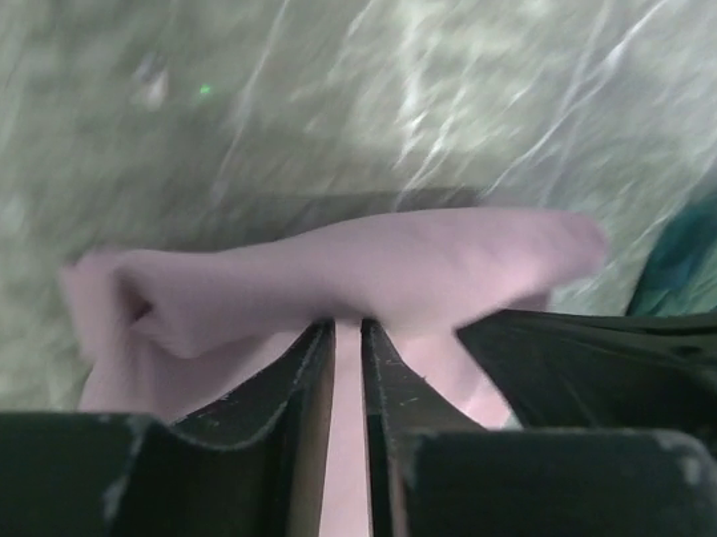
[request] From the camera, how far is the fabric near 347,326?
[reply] around 0.181m
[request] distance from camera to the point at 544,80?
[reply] around 0.236m
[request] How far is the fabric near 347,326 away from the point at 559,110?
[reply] around 0.159m
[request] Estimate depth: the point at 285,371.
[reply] around 0.101m
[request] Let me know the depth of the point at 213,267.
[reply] around 0.151m
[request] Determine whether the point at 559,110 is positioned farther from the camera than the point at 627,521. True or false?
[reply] true
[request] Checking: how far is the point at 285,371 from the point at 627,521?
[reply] around 0.077m
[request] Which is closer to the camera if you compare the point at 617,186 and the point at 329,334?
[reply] the point at 329,334
